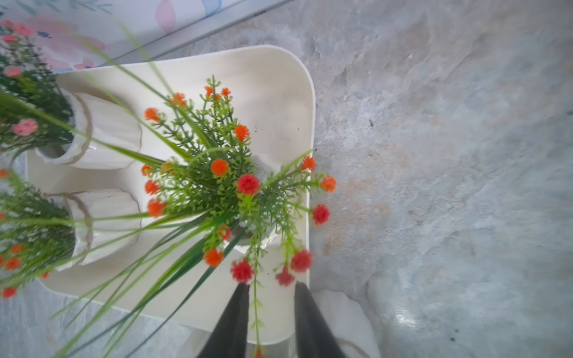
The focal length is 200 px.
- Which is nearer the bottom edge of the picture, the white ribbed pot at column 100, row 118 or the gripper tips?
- The gripper tips are closer to the bottom edge than the white ribbed pot at column 100, row 118.
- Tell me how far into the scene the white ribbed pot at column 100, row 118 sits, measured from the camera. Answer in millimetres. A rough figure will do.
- Maybe 247 millimeters.
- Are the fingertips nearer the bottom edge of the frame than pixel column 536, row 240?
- Yes.
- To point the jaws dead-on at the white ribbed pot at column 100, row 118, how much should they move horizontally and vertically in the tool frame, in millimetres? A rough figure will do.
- The offset is 216 millimeters to the left and 40 millimeters up.
